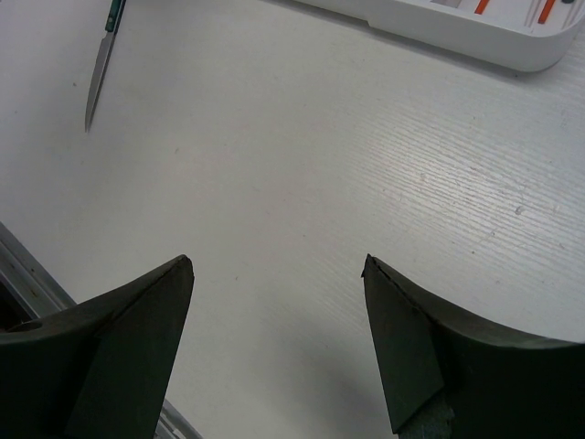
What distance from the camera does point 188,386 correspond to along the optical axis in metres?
0.320

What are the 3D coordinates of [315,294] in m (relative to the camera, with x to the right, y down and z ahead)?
(0.018, 0.055, 0.281)

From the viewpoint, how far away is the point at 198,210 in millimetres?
336

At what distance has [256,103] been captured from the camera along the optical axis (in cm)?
32.3

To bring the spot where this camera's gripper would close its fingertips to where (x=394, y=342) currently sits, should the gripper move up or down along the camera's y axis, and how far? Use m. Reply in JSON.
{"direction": "down", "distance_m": 0.018}

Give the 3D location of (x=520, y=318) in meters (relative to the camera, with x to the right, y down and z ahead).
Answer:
(0.144, 0.059, 0.224)

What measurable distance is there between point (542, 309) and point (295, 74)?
25.5 centimetres

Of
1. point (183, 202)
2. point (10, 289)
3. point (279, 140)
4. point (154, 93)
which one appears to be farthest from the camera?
point (10, 289)

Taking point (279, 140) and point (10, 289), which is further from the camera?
point (10, 289)

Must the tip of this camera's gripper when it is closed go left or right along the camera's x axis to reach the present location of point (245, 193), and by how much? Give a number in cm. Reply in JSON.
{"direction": "left", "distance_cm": 3.6}

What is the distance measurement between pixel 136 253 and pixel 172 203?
6.6 centimetres

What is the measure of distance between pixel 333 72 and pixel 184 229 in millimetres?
194

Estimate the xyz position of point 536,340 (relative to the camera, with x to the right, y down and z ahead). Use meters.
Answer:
(0.048, 0.023, 0.070)

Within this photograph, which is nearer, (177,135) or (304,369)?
(304,369)

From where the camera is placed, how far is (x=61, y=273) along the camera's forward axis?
409 millimetres

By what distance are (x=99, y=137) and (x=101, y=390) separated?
1.308 ft

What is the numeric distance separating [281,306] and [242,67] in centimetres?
22.2

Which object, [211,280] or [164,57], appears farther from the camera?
[164,57]

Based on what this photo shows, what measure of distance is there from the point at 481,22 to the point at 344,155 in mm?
122

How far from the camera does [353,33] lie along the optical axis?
0.959 feet

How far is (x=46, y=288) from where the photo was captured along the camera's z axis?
0.418 meters

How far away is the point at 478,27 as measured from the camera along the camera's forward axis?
21.9cm

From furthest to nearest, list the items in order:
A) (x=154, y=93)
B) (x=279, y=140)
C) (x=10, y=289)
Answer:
1. (x=10, y=289)
2. (x=154, y=93)
3. (x=279, y=140)

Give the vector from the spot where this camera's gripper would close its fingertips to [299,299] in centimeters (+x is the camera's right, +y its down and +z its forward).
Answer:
(1.2, 4.3, 13.6)

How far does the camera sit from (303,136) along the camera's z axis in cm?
30.1

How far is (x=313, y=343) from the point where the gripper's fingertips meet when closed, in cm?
14.9

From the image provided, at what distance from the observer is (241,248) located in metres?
0.313
